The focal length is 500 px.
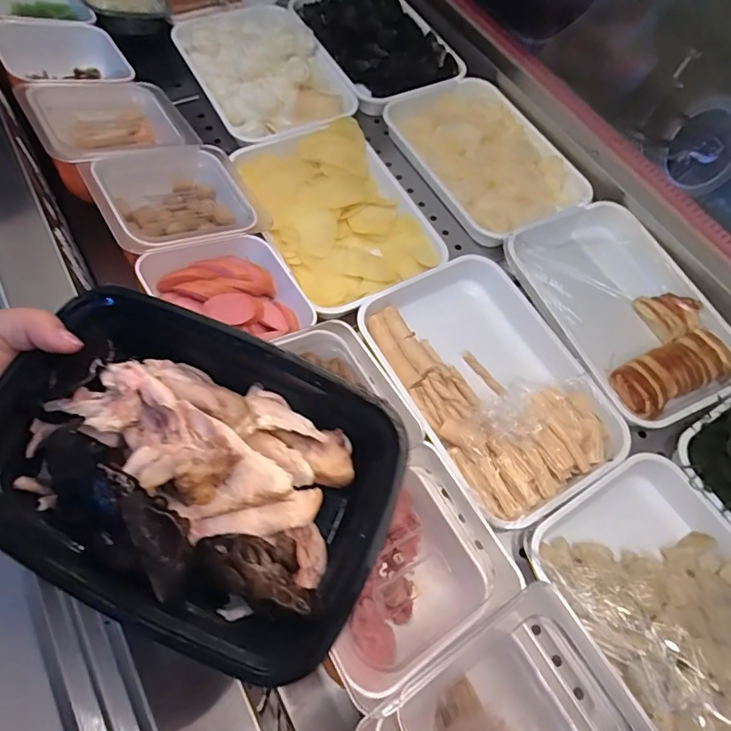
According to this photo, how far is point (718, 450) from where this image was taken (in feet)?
1.700

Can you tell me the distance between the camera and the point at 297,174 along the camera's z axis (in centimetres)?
65.9

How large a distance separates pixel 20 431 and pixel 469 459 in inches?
15.42

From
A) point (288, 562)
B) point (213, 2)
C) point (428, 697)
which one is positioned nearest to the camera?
point (288, 562)

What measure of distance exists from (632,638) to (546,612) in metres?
0.093

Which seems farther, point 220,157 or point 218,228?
point 220,157

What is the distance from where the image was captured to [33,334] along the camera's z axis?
0.809 feet

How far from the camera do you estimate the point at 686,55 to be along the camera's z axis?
1.714 metres

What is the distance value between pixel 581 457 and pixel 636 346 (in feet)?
0.636

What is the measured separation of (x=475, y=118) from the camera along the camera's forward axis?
739 millimetres

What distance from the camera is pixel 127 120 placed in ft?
1.969

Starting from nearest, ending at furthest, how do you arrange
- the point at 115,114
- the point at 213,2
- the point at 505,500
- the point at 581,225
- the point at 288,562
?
the point at 288,562, the point at 505,500, the point at 115,114, the point at 581,225, the point at 213,2

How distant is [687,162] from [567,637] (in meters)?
2.096

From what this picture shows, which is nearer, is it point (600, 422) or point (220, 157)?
point (600, 422)

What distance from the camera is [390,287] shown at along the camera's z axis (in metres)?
0.586

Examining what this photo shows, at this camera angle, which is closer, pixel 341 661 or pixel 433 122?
pixel 341 661

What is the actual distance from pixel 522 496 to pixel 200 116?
2.266ft

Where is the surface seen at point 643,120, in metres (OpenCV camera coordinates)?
(1.037, -0.918, 1.883)

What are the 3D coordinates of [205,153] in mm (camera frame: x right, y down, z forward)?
(-196, -259, 599)

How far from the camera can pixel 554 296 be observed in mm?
616

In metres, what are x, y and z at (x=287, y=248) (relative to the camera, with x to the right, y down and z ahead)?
(-0.098, -0.147, 0.620)

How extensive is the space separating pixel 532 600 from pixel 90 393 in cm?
36.6

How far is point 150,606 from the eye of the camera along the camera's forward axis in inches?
8.55
